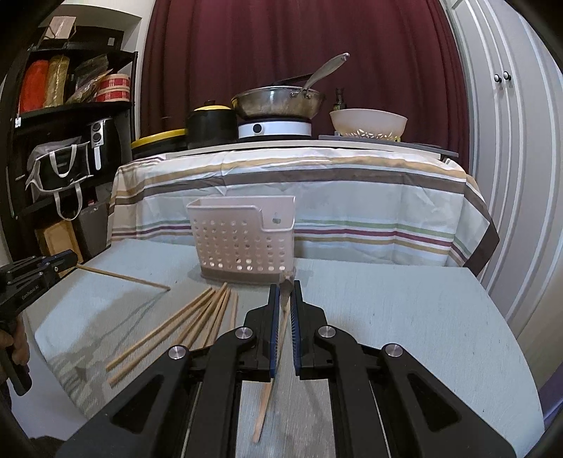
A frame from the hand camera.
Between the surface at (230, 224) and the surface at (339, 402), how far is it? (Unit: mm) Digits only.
321
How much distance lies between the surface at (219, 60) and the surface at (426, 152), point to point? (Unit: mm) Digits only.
1126
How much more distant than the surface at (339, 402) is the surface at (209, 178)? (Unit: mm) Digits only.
509
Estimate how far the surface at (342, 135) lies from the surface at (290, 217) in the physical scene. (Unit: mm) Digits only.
358
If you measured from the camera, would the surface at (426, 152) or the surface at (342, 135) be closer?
surface at (426, 152)
